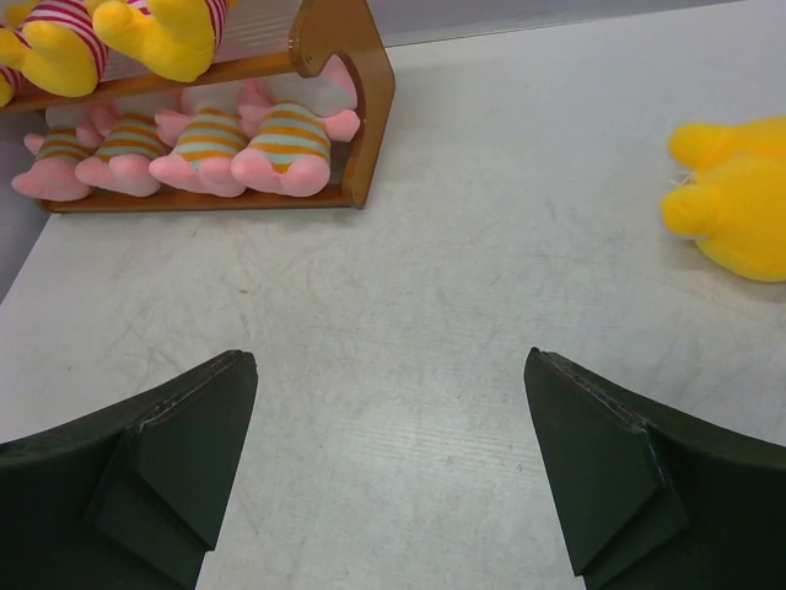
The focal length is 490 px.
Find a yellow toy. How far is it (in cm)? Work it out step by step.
Location: (732, 209)
Endpoints: (723, 162), (723, 266)
Size in the image = 266 − 162 = 104 px
True size ≈ 7.3 cm
Distance from the camera = focal length × true size / size in the image = 490 × 7.3 / 104 = 34.4 cm
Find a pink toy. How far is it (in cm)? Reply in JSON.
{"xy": [205, 135], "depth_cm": 50.5}
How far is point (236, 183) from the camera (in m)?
0.505
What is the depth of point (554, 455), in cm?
12.7
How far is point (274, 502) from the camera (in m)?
0.406
